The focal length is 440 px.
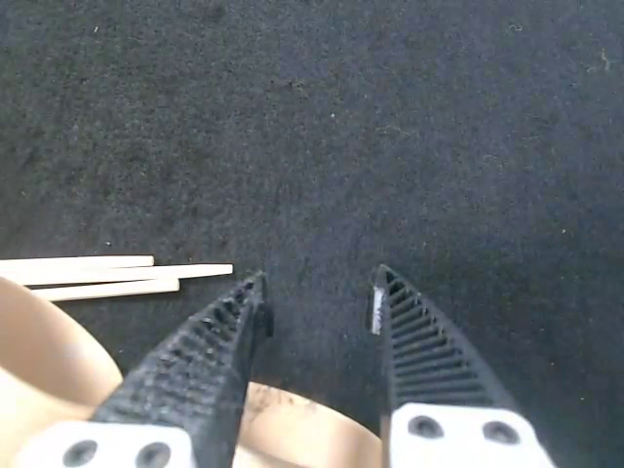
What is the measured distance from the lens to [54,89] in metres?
0.224

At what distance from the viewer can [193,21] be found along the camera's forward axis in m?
0.230

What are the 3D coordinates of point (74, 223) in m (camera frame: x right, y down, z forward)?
(-0.107, -0.002, 0.206)

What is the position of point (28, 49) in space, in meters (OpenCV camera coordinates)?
(-0.144, -0.093, 0.230)

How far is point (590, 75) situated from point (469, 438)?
209mm

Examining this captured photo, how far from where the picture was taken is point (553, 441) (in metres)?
0.178

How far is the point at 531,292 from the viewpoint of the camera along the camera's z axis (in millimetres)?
193

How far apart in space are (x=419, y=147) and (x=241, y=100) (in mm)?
90

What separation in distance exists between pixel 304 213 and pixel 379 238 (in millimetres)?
36

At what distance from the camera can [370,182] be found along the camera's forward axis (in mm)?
208

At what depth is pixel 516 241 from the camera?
0.199 meters

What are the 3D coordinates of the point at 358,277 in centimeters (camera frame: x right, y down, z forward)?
(2.3, 2.2, 19.7)

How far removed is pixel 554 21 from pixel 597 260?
12.1 cm

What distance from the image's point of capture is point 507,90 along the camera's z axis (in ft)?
0.711

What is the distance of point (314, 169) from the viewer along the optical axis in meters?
0.210

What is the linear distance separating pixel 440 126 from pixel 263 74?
0.091 m

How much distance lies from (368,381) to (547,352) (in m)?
0.076

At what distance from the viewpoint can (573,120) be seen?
21.2cm
